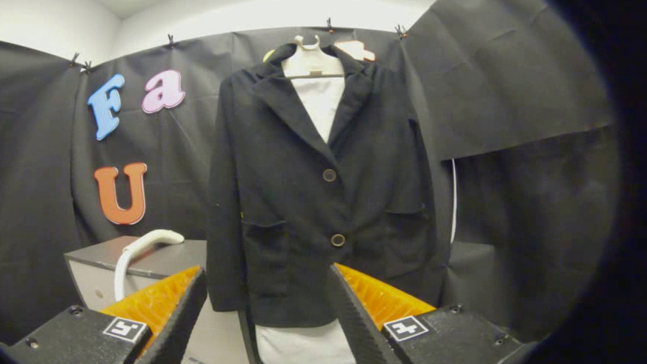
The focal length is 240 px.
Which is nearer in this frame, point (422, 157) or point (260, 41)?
point (422, 157)

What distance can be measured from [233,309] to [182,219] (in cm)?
59.8

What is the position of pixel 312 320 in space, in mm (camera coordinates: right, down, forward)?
(-4, 292, 369)

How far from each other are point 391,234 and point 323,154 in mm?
210

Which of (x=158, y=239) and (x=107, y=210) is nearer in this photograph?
(x=158, y=239)

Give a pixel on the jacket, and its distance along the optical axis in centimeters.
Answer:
(319, 195), 40.7 centimeters

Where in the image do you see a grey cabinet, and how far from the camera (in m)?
(137, 269), 0.370 m

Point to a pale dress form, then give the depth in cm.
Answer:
(314, 65), 46.5 cm

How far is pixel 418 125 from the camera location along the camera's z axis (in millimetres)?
497

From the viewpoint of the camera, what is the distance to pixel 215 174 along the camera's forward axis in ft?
1.22

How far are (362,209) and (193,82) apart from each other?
0.87 metres

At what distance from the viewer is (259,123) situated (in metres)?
0.41

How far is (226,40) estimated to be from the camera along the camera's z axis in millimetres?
811

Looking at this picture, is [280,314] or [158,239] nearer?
[280,314]

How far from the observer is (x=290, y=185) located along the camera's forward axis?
402 mm

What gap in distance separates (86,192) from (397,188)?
1221mm

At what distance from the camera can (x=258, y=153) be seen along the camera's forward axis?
397 mm

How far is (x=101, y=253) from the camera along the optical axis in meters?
0.41

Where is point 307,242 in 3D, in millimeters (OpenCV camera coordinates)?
(-24, 118, 394)

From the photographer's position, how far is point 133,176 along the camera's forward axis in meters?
0.76
